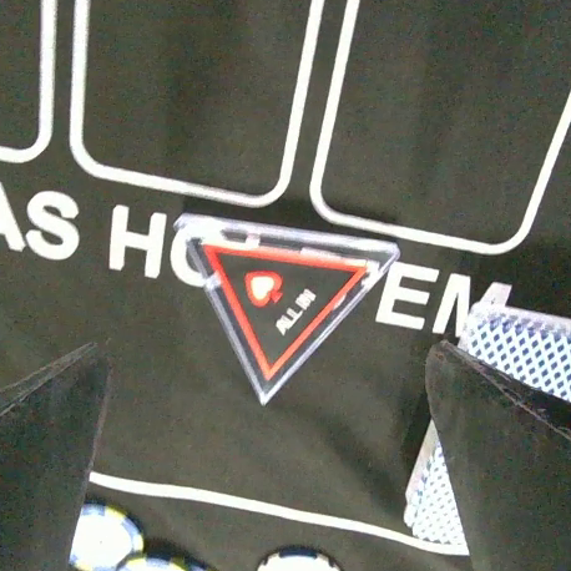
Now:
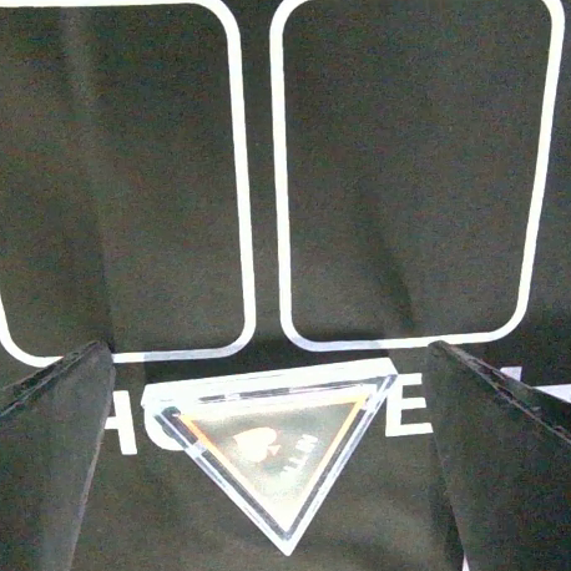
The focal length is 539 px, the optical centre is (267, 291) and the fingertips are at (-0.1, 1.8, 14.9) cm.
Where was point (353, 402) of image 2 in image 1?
[354, 271]
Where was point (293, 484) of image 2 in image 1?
[285, 335]
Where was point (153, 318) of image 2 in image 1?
[205, 155]
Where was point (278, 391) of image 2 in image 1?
[293, 244]
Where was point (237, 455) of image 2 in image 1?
[244, 294]
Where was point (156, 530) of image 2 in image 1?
[157, 355]
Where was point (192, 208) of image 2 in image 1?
[261, 62]
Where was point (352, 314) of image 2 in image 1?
[373, 197]
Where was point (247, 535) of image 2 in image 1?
[233, 378]
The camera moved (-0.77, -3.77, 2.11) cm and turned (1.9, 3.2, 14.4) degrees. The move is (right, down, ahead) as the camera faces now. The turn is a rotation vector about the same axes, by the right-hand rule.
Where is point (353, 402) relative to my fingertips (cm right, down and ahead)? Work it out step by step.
Match in image 1: (354, 271)
Lens distortion: small
With the camera's turn undone = (354, 271) rotated by (-1.9, -3.2, -14.4) degrees = (318, 272)
Disparity in y = 272 − 402 = -130 px
Pixels from centre = 272 − 291 = -19 px
Depth = (focal length × move down − pixels from centre × move ahead) ÷ disparity = (539 × (-3.77) − (-19) × 2.11) ÷ (-130) = (-2032.03 − (-40.09)) ÷ (-130) = -1991.94 ÷ (-130) = 15.3 cm
Right of the camera = (x − centre x) × depth ÷ focal length = (353 − 267) × 15.3 ÷ 539 = 2.4 cm
Down from the camera = (y − centre y) × depth ÷ focal length = (402 − 291) × 15.3 ÷ 539 = 3.2 cm
Offset = (right, down, depth) − fingertips = (2.4, 3.2, 15.3) − (-0.1, 1.8, 14.9) = (2.5, 1.4, 0.4) cm
If I closed now, would that point be between the fingertips? maybe
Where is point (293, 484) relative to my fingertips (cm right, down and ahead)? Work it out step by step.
Match in image 1: (285, 335)
Lens distortion: small
With the camera's turn undone = (285, 335) rotated by (-1.9, -3.2, -14.4) degrees = (268, 351)
Disparity in y = 351 − 484 = -133 px
Pixels from centre = 351 − 291 = 60 px
Depth = (focal length × move down − pixels from centre × move ahead) ÷ disparity = (539 × (-3.77) − 60 × 2.11) ÷ (-133) = (-2032.03 − 126.6) ÷ (-133) = -2158.63 ÷ (-133) = 16.2 cm
Right of the camera = (x − centre x) × depth ÷ focal length = (293 − 267) × 16.2 ÷ 539 = 0.8 cm
Down from the camera = (y − centre y) × depth ÷ focal length = (484 − 291) × 16.2 ÷ 539 = 5.8 cm
Offset = (right, down, depth) − fingertips = (0.8, 5.8, 16.2) − (-0.1, 1.8, 14.9) = (0.9, 4.0, 1.3) cm
If I closed now, would that point be between the fingertips? no
